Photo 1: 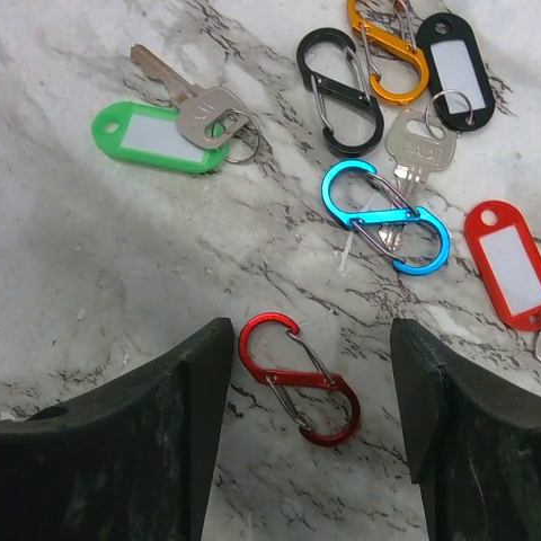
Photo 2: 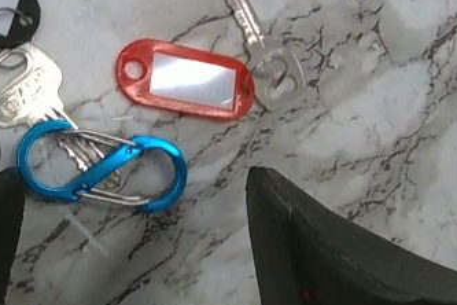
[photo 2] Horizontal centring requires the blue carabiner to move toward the right.
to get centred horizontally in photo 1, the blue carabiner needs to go left.
